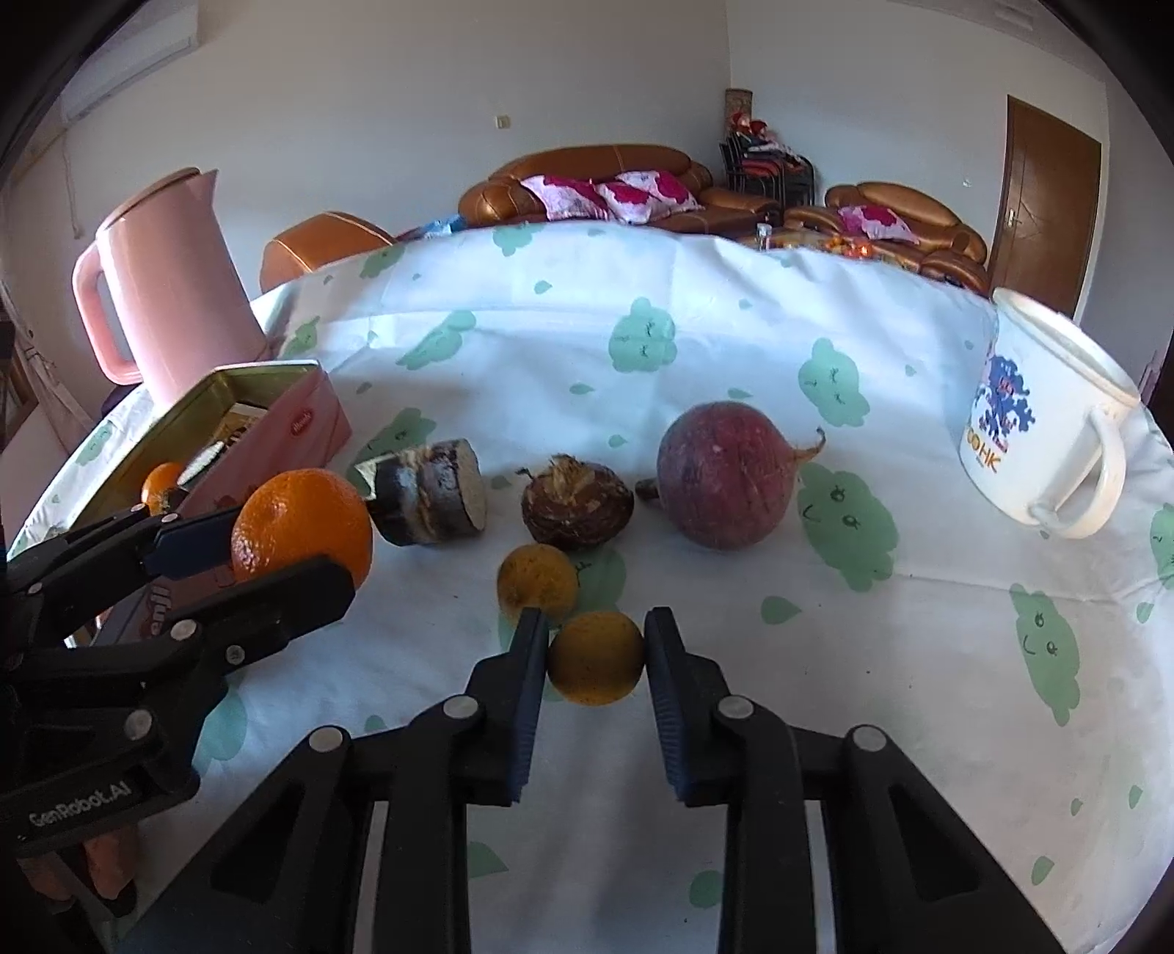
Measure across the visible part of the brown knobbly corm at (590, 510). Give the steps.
Physical span ≈ 3.9 cm
Edge pixels: (526, 488), (627, 524)
Span in the image = √((627 - 526)² + (524 - 488)²) = 107 px
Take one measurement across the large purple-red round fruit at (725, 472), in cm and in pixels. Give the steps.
Physical span ≈ 4.9 cm
Edge pixels: (688, 539), (760, 411)
Span in the image = √((760 - 688)² + (539 - 411)²) = 147 px
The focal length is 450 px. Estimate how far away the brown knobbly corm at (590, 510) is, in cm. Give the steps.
Depth = focal length · physical span / span in the image = 450 · 3.9 / 107 = 16.4 cm
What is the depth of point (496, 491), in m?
0.190
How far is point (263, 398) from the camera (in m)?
0.247
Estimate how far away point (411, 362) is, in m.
0.286
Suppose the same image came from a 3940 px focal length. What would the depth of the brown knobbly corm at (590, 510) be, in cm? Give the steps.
Depth = focal length · physical span / span in the image = 3940 · 3.9 / 107 = 143.6 cm
